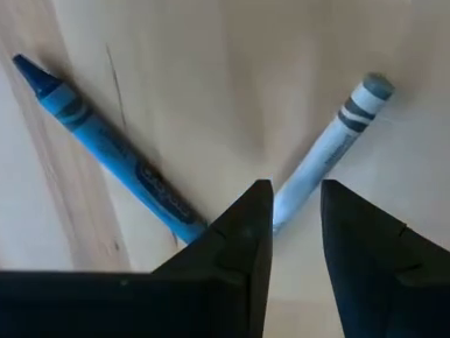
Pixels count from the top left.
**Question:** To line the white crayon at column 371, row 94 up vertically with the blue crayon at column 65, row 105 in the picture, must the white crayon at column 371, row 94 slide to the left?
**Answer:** Yes.

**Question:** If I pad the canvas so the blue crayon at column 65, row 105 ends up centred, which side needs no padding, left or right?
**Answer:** Right.

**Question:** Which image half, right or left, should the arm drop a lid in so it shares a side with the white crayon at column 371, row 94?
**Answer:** Right.

